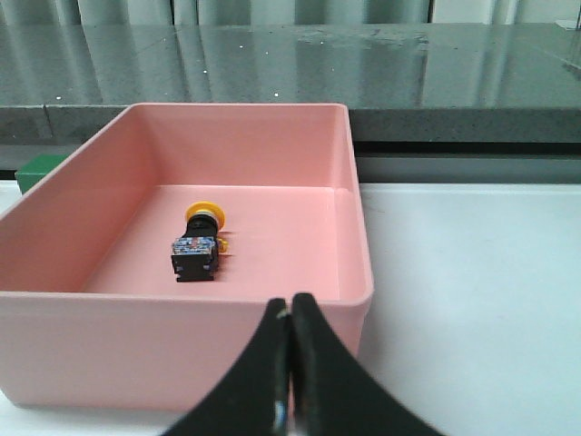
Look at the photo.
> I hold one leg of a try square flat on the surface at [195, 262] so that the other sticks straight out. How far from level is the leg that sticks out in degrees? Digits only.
2
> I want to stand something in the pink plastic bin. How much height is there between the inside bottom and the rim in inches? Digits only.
4
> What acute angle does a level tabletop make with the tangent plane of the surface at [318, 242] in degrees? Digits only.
1
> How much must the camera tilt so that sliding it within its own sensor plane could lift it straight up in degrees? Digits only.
32
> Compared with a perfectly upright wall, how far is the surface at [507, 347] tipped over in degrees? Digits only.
90
